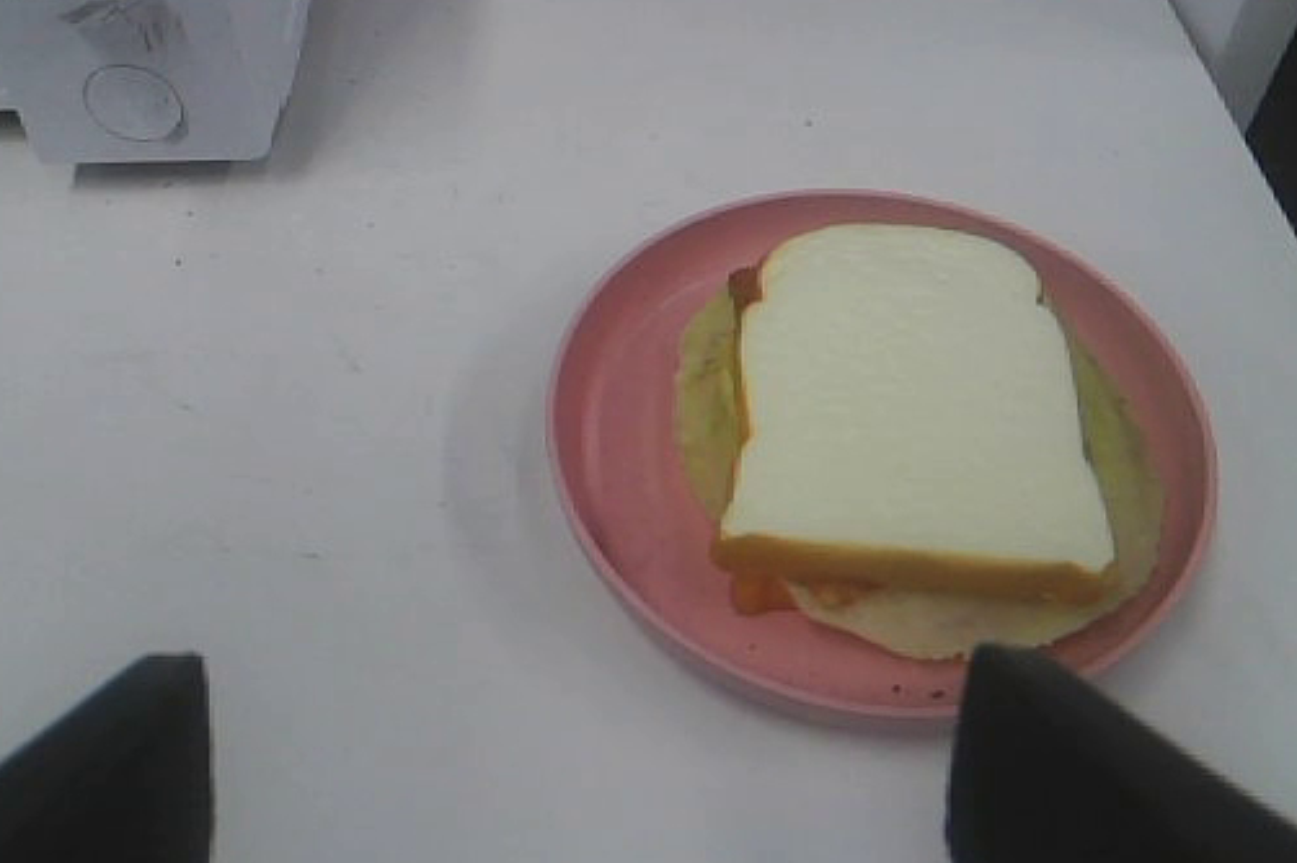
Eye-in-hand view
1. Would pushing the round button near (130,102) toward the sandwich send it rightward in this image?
yes
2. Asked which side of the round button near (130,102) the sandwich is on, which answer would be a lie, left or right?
left
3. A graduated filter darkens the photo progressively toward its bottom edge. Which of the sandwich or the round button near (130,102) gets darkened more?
the sandwich
